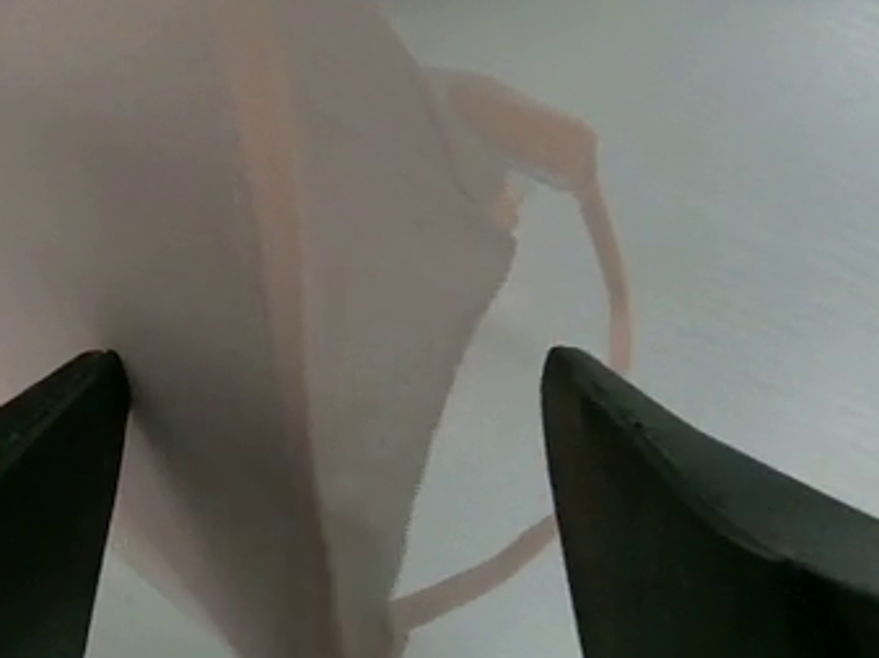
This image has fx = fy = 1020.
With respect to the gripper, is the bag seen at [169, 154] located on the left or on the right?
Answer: left
